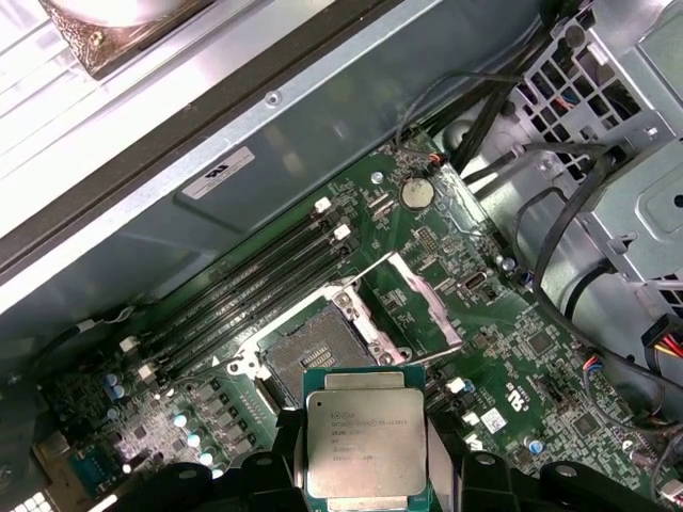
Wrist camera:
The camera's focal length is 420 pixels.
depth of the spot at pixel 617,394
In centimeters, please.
The spot at pixel 617,394 sits about 26.4 centimeters away.

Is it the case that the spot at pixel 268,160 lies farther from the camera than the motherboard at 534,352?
no

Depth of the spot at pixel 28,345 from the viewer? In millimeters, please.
I'd say 199 millimeters.

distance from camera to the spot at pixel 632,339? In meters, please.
Approximately 0.278 meters.

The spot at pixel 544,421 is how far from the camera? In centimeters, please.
The camera is 26.5 centimeters from the spot at pixel 544,421.

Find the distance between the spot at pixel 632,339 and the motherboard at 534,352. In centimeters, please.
Roughly 7.2 centimeters in a straight line.

